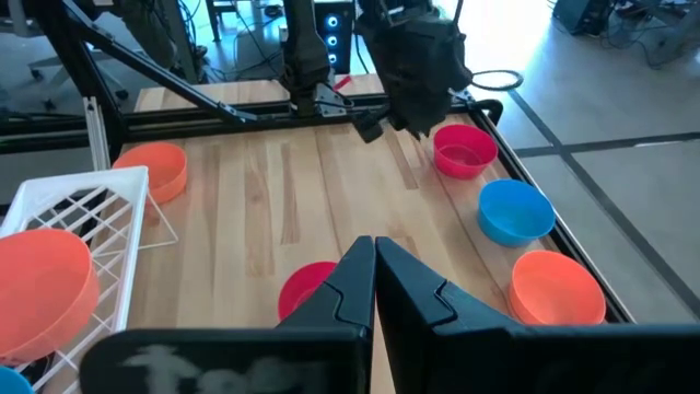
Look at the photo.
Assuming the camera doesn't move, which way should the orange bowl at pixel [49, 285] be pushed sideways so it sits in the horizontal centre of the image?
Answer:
right
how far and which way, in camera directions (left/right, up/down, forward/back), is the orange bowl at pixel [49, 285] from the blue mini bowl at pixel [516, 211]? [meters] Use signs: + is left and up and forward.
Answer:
[+0.559, -0.054, -0.281]
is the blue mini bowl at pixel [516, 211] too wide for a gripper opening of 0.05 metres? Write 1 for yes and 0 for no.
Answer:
1
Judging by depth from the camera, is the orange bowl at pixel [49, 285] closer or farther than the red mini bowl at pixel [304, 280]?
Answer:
closer
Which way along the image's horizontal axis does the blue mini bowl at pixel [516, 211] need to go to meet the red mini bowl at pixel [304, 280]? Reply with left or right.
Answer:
left
